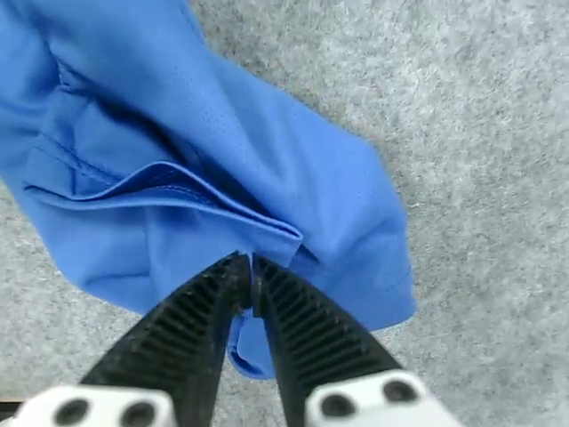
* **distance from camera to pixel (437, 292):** 0.20 m
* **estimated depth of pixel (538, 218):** 0.19 m
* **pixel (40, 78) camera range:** 0.14 m
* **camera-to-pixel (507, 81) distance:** 0.17 m
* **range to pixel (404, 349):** 0.22 m
